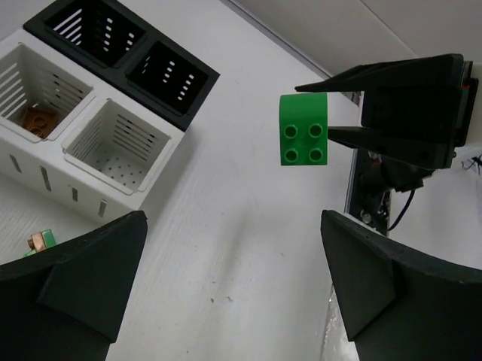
- Splitting the photo down the middle, which half would be wrong to throw away if the orange-brown brick at (37,122) is needed, left or right?
= left
- If this photo were mirrored left to right, would the part of the white bins at (76,192) end up on the left half?
= no
- If the camera pans steadily, which direction, left or right, keeps the white bins at (76,192) in view the longest?
= left
